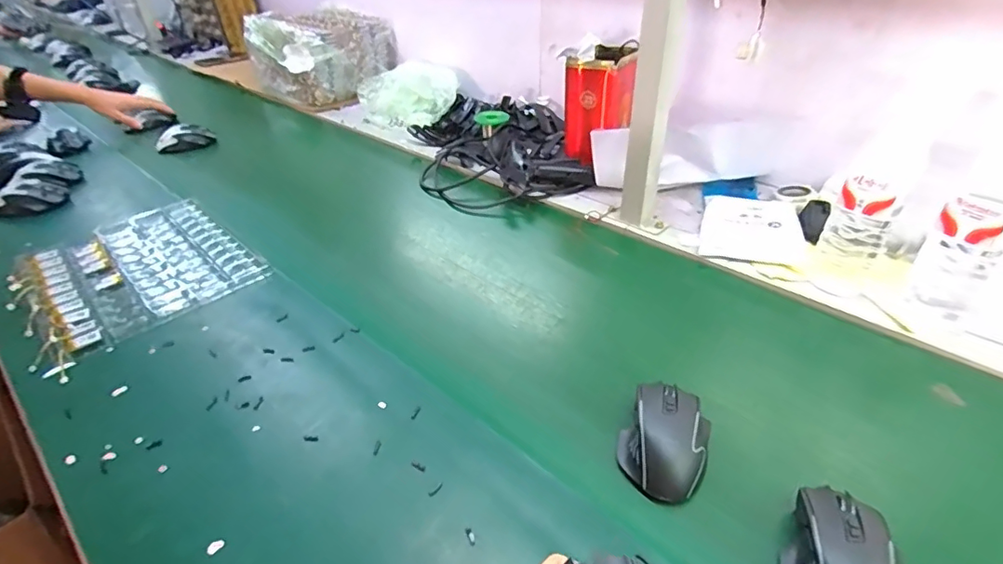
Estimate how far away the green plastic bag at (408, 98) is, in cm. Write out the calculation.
Edges: (357, 92), (458, 92)
Real span ≈ 23.3 cm
Span in pixels = 458 − 357 = 101 px
Focal length ≈ 520 px
Depth = focal length × real span ÷ span in pixels = 520 × 23.3 ÷ 101 = 120.0 cm
